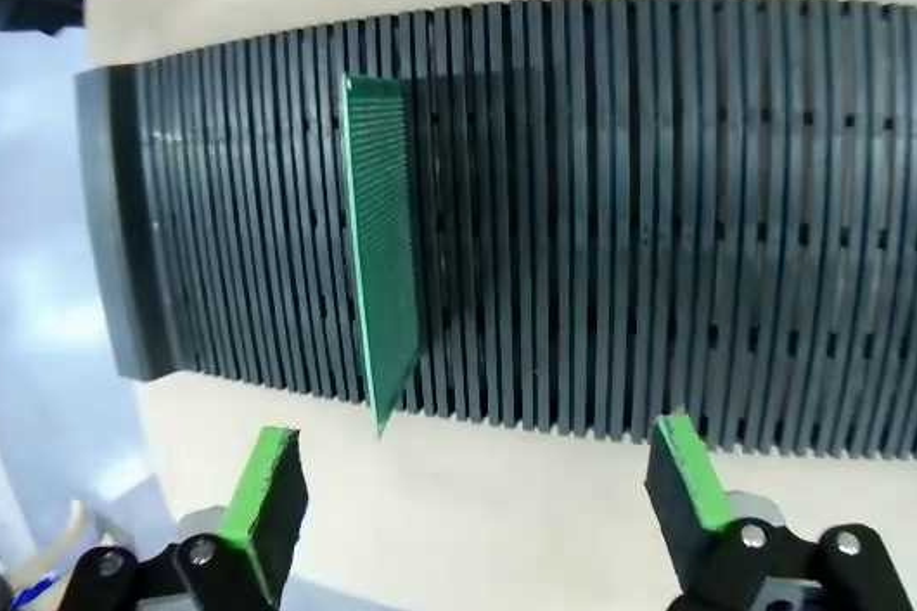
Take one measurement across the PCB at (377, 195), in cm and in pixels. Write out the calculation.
Physical size ~ 12.0 cm
Endpoints: (369, 78), (393, 410)
Size in pixels = sqrt((393 - 369)**2 + (410 - 78)**2) = 333 px
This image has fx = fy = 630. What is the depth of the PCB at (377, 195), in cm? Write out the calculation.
Distance from the camera = focal length * physical size / size in pixels = 630 * 12.0 / 333 = 22.7 cm
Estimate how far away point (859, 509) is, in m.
0.237
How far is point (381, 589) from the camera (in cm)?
35.6
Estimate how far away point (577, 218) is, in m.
0.237
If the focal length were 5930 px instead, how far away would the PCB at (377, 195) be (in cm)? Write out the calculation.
Distance from the camera = focal length * physical size / size in pixels = 5930 * 12.0 / 333 = 213.7 cm
